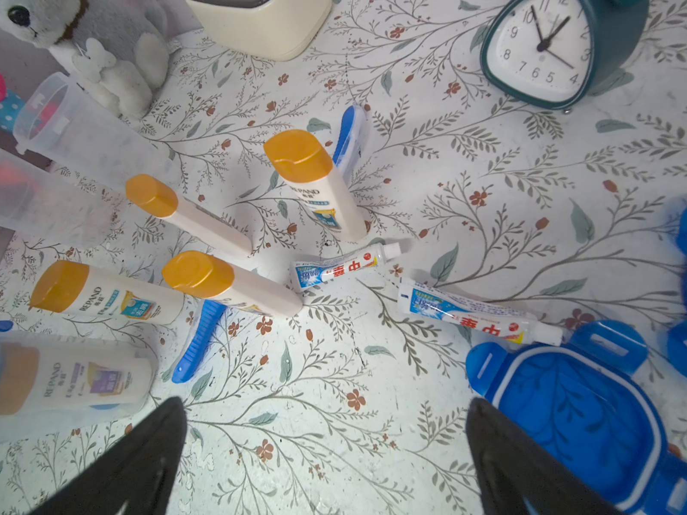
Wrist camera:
Point (638, 264) has a depth from the camera of 202 mm.
Measured in 3D, the distance from point (215, 295) to point (95, 483) is 121 mm.
The depth at point (95, 483) is 60 mm.
As the crow flies, point (293, 479) to point (638, 264) is 286 mm.
Point (331, 212) and point (296, 495) sit about 206 mm from each other.
